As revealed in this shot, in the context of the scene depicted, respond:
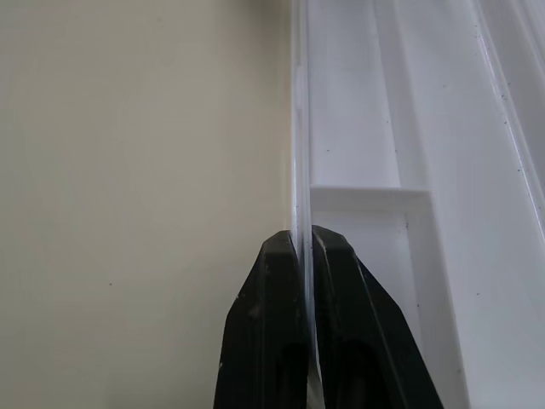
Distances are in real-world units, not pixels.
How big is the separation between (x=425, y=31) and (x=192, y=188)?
118mm

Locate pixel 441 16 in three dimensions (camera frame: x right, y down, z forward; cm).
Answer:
(7.5, -8.1, 14.3)

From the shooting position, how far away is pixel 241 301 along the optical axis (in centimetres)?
6.8

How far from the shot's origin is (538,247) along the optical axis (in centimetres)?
10.6

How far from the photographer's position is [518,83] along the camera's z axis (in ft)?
0.42

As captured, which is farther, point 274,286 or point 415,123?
point 415,123

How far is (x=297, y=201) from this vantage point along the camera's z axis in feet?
0.34

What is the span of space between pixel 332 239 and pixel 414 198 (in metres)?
0.04

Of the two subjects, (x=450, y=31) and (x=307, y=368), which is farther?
(x=450, y=31)

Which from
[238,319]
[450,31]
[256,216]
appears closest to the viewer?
[238,319]

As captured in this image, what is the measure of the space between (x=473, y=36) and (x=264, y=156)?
0.11 metres

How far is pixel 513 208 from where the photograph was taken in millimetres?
111

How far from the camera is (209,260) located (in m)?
0.10

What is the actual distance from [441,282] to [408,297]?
12mm

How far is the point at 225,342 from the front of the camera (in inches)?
2.46

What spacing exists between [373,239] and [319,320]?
0.04 m

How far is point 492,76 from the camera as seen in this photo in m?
0.13

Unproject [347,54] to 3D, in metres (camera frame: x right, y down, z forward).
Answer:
(0.031, -0.059, 0.130)

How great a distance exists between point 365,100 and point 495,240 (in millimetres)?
65

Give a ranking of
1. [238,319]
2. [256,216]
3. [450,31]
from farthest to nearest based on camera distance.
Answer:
[450,31], [256,216], [238,319]

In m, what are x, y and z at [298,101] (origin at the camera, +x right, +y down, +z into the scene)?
(0.011, -0.037, 0.120)

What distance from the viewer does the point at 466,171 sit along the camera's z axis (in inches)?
4.59

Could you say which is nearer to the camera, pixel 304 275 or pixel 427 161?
pixel 304 275
